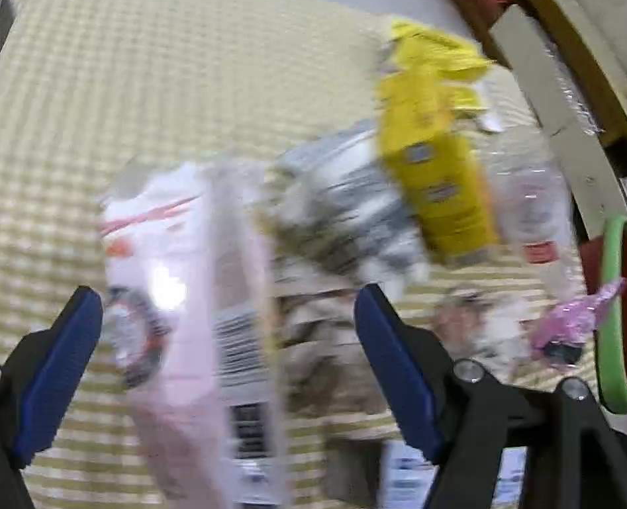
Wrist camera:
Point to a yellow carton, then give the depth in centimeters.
432,167, 18.4 cm
